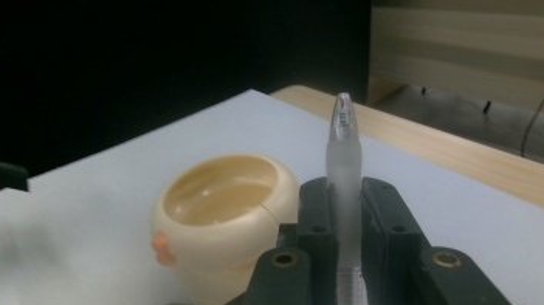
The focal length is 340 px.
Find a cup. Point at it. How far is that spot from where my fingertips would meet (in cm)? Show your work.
Where the fingertips would meet: pixel (340, 205), depth ≈ 11.2 cm
Cup: pixel (223, 205), depth ≈ 28.0 cm
Forward = object depth − fingertip depth = 28.0 − 11.2 = 16.8 cm
Right of the fingertips ≈ -8.4 cm
Down from the fingertips ≈ 1.0 cm
Distance = √(forward² + right² + down²) = √(16.8² + (-8.4)² + 1.0²) = 18.8 cm
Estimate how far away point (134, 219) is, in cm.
37.1
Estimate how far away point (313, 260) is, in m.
0.076
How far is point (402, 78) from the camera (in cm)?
167.8
